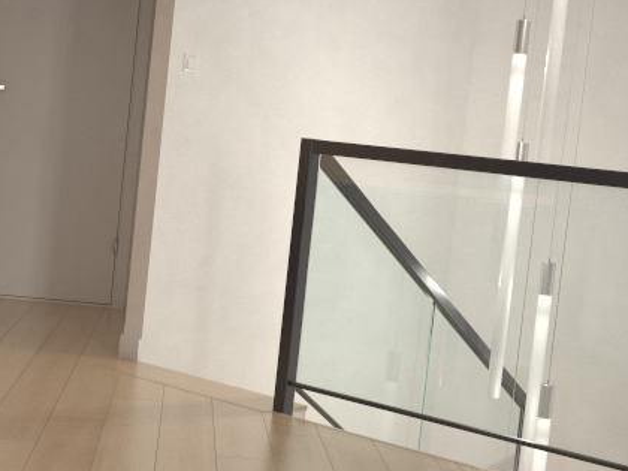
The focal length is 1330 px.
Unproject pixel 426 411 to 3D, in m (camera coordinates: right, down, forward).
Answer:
(0.38, 0.59, 4.45)

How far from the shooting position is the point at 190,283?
577cm

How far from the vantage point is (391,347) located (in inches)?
179

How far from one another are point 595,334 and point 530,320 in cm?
23

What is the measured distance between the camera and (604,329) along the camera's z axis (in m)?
4.03

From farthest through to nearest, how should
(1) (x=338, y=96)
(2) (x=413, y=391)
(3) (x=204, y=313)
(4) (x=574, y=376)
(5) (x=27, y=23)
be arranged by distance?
(5) (x=27, y=23), (1) (x=338, y=96), (3) (x=204, y=313), (2) (x=413, y=391), (4) (x=574, y=376)

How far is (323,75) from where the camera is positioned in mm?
6278

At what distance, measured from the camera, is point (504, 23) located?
285 inches

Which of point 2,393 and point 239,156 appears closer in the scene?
point 2,393

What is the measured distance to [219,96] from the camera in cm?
576

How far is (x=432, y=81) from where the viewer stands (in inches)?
274

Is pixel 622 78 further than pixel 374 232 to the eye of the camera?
Yes

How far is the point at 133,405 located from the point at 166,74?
1.51 meters

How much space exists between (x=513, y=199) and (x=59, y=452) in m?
1.61

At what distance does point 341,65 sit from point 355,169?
1.81m

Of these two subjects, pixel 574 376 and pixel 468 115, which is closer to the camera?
pixel 574 376

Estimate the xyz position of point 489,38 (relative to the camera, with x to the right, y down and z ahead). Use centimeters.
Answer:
(96, -108, 723)

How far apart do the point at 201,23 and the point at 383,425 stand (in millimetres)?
1848

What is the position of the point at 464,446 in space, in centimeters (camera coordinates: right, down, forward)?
(67, 93, 585)

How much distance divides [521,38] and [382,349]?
5.34 ft

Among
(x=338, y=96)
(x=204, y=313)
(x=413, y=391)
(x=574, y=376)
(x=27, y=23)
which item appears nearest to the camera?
(x=574, y=376)

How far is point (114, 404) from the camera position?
4688 mm

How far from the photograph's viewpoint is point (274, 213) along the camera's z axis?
6.13 metres
